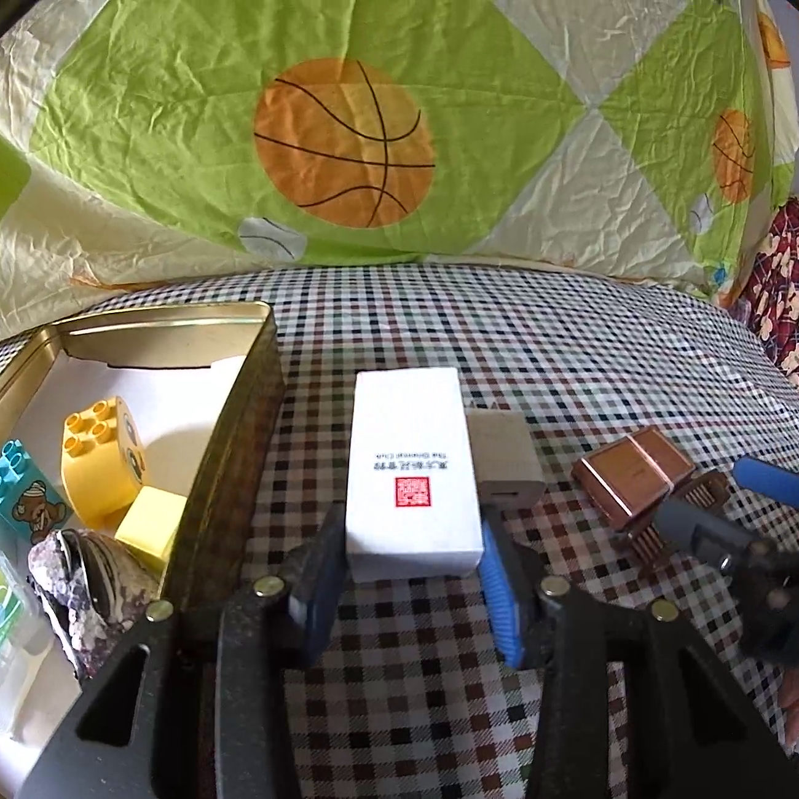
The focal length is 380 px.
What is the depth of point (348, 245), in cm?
32.2
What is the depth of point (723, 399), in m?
0.261
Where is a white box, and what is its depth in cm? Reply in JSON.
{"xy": [414, 514], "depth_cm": 10.8}
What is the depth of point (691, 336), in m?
0.342
